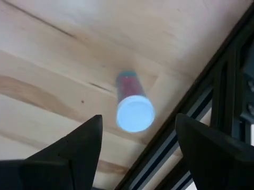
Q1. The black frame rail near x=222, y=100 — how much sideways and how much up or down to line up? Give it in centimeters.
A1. right 6.2; up 0.7

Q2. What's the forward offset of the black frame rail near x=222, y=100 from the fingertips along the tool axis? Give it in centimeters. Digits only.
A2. 2.2

